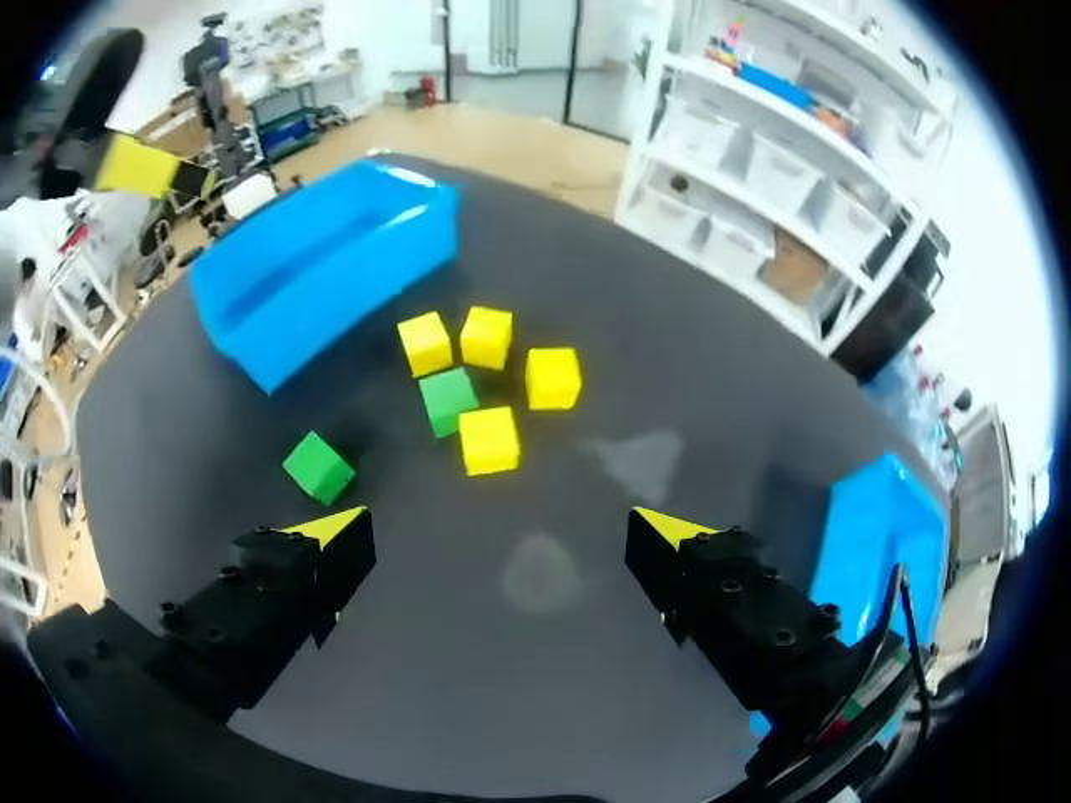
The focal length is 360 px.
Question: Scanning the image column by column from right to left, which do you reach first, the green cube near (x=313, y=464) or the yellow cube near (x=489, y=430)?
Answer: The yellow cube.

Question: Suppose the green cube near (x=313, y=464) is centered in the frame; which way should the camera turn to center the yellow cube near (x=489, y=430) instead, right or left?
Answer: Right.

